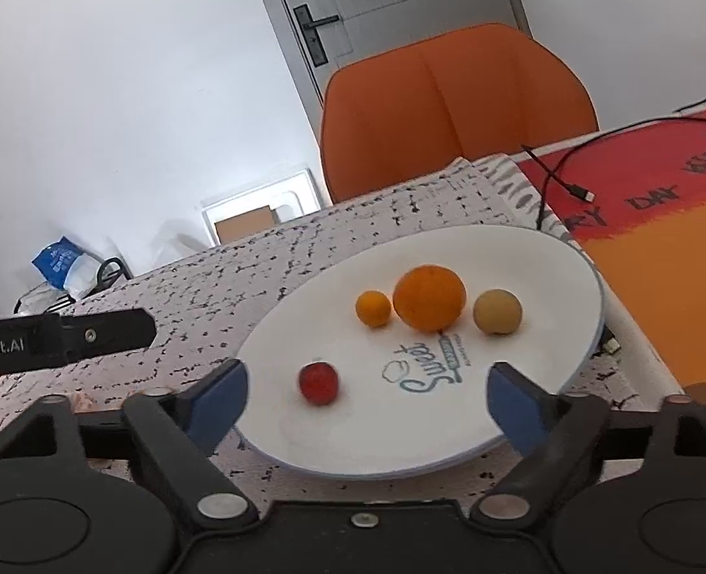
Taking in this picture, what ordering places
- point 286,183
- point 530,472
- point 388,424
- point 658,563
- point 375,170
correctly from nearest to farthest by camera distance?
point 658,563
point 530,472
point 388,424
point 375,170
point 286,183

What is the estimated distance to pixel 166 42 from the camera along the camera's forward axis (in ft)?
5.066

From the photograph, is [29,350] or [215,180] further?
[215,180]

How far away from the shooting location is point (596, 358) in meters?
0.220

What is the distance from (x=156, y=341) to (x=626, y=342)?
380 millimetres

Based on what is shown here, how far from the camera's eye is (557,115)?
70.9 centimetres

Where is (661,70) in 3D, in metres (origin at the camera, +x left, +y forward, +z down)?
(-0.668, 0.801, -0.456)

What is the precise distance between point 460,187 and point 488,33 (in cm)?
47.3

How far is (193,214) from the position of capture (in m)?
1.864

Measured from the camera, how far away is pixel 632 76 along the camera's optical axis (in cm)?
94.1

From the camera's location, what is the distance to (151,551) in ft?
0.156

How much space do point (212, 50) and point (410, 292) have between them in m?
1.649

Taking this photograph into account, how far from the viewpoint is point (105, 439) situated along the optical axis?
8.3cm

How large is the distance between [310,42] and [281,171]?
49.9 centimetres

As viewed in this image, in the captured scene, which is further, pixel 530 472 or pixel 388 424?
pixel 388 424

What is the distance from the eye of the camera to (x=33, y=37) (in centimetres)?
149.7

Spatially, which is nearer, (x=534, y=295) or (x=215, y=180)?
(x=534, y=295)

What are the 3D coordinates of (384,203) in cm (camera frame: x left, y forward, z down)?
(-3.5, 52.9, -9.3)

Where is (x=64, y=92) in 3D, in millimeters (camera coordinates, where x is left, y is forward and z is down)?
(1215, 1623, -783)

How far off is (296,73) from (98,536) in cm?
174.8

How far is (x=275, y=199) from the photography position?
1.803 m

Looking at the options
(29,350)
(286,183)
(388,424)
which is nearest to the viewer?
(29,350)

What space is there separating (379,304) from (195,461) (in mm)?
241
